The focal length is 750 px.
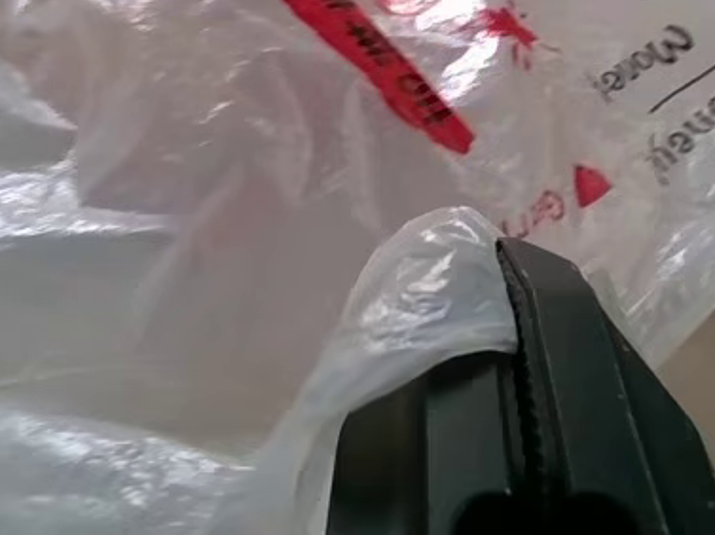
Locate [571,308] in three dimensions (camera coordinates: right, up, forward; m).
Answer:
(0.021, -0.004, 0.072)

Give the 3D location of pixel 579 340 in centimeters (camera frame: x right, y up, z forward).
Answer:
(2.0, -0.7, 6.9)

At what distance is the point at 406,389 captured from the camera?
0.07 metres

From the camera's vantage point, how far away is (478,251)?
8.1cm

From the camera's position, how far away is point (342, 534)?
2.47 inches

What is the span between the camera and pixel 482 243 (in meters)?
0.08

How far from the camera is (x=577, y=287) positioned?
2.96 inches

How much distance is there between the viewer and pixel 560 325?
70 millimetres

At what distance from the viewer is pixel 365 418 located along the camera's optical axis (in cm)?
6.7

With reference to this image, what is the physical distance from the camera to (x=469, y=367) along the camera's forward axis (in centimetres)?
6.8

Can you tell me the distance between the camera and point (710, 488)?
0.06 m
